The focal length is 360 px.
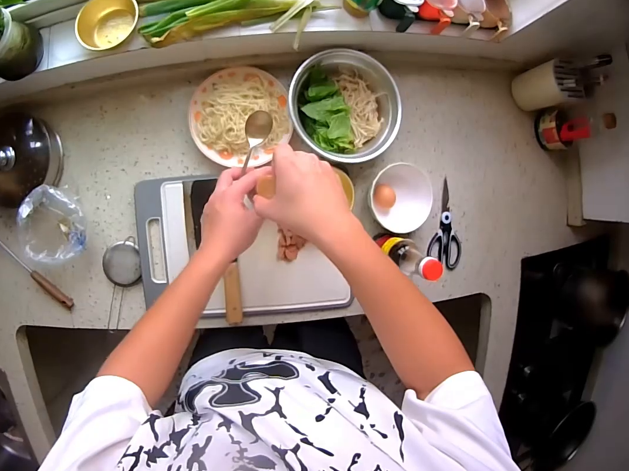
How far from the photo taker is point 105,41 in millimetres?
490

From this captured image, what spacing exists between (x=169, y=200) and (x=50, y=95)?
0.373 metres

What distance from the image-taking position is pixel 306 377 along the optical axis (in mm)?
449

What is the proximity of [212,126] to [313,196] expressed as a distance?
0.357 m

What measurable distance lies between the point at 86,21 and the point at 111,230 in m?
0.429

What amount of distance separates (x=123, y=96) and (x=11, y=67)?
0.850 ft

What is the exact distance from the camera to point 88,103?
63.0 centimetres

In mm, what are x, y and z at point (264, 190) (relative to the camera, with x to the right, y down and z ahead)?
(-64, -58, 463)

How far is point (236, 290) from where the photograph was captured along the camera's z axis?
0.692m

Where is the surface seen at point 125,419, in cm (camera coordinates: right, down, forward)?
(-19.0, 20.8, 31.8)

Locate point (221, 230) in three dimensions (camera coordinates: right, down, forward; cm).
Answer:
(-12.2, -0.7, 46.6)

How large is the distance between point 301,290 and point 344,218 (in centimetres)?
37.6

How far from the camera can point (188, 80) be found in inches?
25.98

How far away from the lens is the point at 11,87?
1.715ft

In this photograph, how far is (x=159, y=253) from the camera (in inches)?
27.16

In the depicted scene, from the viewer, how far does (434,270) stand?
0.534 metres

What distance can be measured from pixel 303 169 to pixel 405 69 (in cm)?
49.6

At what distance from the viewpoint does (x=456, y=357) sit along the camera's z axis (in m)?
0.383
